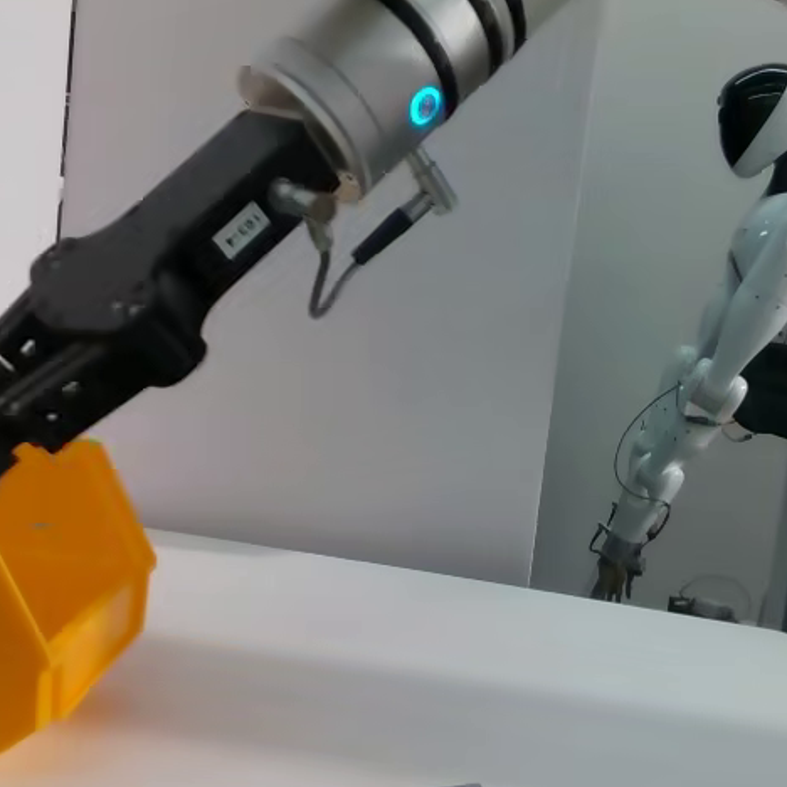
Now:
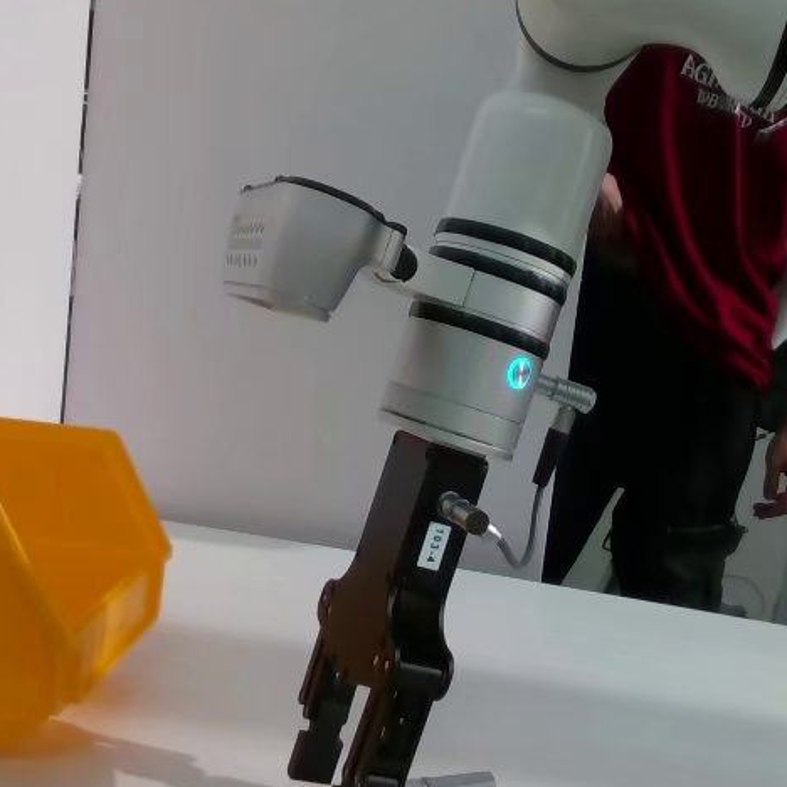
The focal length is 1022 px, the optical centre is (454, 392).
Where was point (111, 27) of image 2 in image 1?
[93, 30]
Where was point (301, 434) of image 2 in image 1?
[288, 440]
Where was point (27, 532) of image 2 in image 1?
[9, 543]
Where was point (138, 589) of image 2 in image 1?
[122, 600]
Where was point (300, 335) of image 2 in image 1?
[285, 340]
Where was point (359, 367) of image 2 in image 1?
[345, 372]
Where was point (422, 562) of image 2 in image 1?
moved
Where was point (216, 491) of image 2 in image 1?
[201, 498]
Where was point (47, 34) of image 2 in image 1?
[28, 37]
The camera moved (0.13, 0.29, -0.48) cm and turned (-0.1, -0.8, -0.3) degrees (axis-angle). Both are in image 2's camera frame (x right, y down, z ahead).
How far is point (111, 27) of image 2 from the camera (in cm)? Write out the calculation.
Same point in image 1: (93, 30)
Lens distortion: small
Without the rotation = (93, 30) rotated by (0.1, 0.8, 0.3) degrees = (111, 28)
Shift in y = 28 - 27 = 1 px, too small to triangulate
Depth by eye ~ 79.8 cm
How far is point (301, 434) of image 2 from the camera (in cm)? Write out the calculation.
Same point in image 1: (288, 440)
Lens distortion: small
Without the rotation = (288, 440) rotated by (0.1, 0.8, 0.3) degrees = (302, 437)
Shift in y = 437 - 434 = 3 px, too small to triangulate
Depth by eye ~ 81.9 cm
